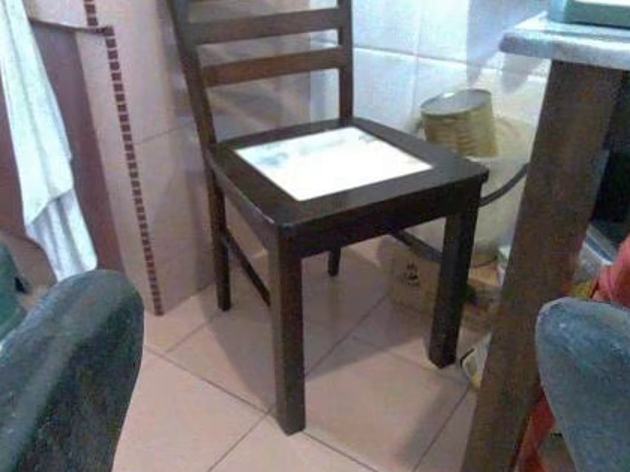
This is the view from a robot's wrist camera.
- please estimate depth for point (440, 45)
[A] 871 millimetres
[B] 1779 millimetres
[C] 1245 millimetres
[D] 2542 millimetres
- [C]
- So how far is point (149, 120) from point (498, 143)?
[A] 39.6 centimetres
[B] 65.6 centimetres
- [B]
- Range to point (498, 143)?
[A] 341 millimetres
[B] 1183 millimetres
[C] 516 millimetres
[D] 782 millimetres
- [B]
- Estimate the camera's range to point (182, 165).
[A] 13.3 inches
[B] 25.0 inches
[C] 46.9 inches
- [C]
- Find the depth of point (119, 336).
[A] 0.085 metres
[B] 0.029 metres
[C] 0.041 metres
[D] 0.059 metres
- [A]
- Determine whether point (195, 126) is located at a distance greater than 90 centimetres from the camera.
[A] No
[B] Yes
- [B]
